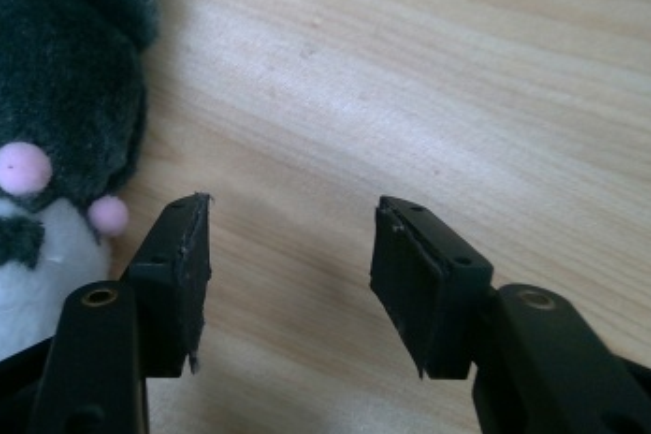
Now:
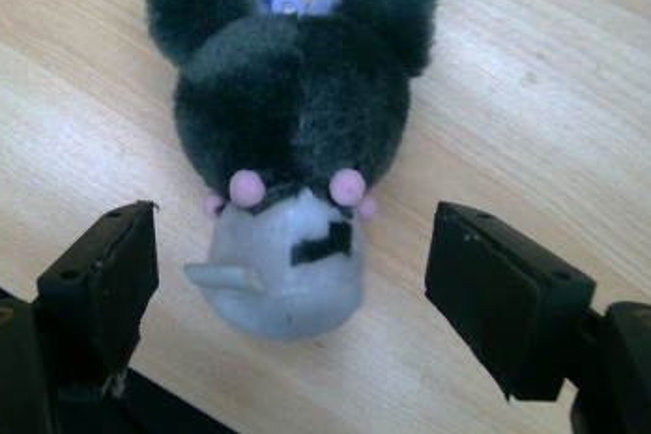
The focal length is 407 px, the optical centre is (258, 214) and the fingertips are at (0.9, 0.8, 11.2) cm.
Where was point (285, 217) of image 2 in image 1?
out of view
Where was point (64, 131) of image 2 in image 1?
out of view
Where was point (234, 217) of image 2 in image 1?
out of view
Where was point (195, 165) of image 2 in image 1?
out of view
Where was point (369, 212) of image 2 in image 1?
[110, 216]
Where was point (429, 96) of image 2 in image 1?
[198, 82]
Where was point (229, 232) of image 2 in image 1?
out of view
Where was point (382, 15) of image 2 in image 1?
out of view
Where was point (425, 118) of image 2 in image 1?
[200, 109]
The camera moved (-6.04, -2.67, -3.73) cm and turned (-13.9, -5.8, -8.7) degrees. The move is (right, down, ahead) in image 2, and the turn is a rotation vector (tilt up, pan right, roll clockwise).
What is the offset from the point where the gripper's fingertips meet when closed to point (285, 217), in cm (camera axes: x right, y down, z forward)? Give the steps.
Match in image 1: out of view, so can't triangulate
Depth ~ 11.3 cm
Right of the camera = (x - centre x) * depth / focal length = (285 - 258) * 11.3 / 407 = 0.7 cm
Down from the camera = (y - centre y) * depth / focal length = (217 - 214) * 11.3 / 407 = 0.1 cm
From the fingertips = (right, down, depth) - fingertips = (0.7, 0.1, 11.3) - (0.9, 0.8, 11.2) = (-0.2, -0.7, 0.1) cm
Is that point where the fingertips would close? yes
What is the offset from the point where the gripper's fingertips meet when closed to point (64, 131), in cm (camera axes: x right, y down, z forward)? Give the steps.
Match in image 1: out of view, so can't triangulate
Depth ~ 16.2 cm
Right of the camera = (x - centre x) * depth / focal length = (64 - 258) * 16.2 / 407 = -7.7 cm
Down from the camera = (y - centre y) * depth / focal length = (131 - 214) * 16.2 / 407 = -3.3 cm
From the fingertips = (right, down, depth) - fingertips = (-7.7, -3.3, 16.2) - (0.9, 0.8, 11.2) = (-8.6, -4.1, 5.0) cm
Is that point where the fingertips would close? no
